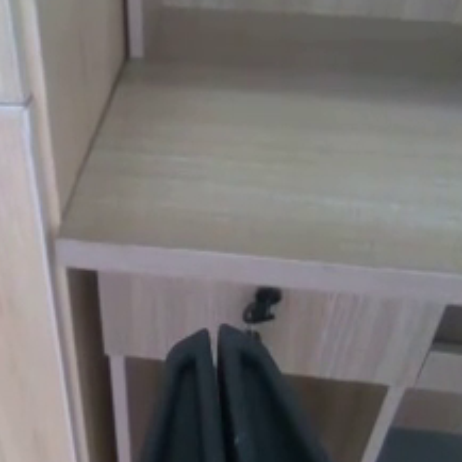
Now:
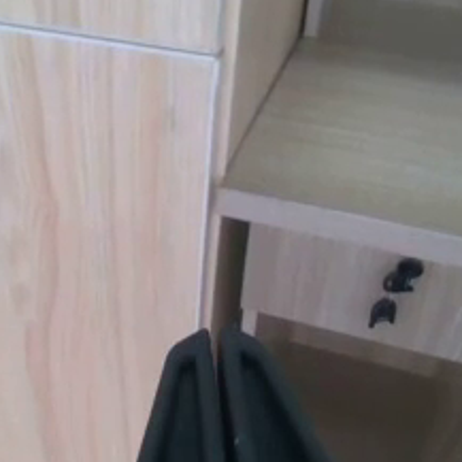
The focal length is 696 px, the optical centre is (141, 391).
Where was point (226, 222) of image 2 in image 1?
[72, 273]
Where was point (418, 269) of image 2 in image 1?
[276, 296]
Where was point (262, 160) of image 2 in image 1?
[100, 202]
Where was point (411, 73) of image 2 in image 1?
[244, 86]
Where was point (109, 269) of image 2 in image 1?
out of view
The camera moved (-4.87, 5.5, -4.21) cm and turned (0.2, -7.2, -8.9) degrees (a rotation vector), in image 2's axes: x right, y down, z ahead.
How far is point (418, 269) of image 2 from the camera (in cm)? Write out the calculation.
In image 1: (276, 296)
Lens distortion: small
With the camera's turn undone = (276, 296) rotated by (-0.2, 7.2, 8.9) degrees = (383, 325)
Shift in y = 325 - 269 = 56 px
Pixels from centre = 325 - 391 = -66 px
Depth = (focal length · move down - pixels from centre · move ahead) / shift = (696 · 5.5 - (-66) · (-4.21)) / 56 = (3828 - 277.86) / 56 = 3550.14 / 56 = 63.4 cm
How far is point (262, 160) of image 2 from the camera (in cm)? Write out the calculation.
In image 1: (100, 202)
Lens distortion: small
With the camera's turn undone = (100, 202) rotated by (-0.2, 7.2, 8.9) degrees = (217, 207)
Shift in y = 207 - 160 = 47 px
Pixels from centre = 207 - 391 = -184 px
Depth = (focal length · move down - pixels from centre · move ahead) / shift = (696 · 5.5 - (-184) · (-4.21)) / 47 = (3828 - 774.64) / 47 = 3053.36 / 47 = 65.0 cm
